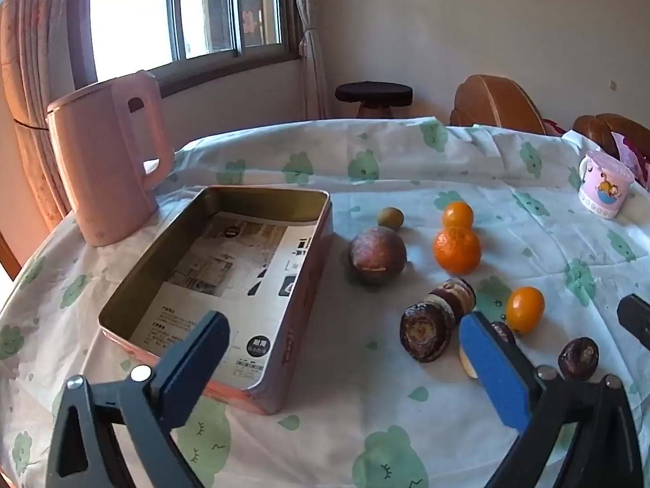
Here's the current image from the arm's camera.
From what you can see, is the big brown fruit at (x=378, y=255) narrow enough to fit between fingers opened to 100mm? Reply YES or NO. YES.
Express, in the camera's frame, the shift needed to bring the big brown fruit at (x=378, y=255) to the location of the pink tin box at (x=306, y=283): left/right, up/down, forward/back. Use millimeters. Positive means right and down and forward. -53, 20, -12
